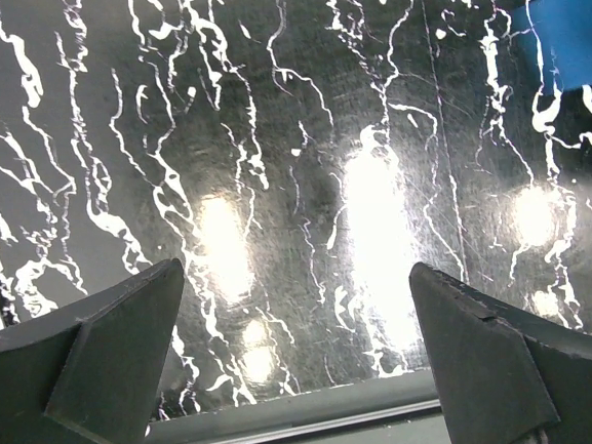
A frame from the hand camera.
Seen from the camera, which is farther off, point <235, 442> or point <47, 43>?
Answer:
point <235, 442>
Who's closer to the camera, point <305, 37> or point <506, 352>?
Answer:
point <506, 352>
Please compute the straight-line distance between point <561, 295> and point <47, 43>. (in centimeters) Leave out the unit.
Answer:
44.4
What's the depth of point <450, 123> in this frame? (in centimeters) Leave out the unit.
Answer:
29.8
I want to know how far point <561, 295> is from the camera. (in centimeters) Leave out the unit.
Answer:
31.5
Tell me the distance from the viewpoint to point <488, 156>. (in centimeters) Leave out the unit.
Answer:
30.1
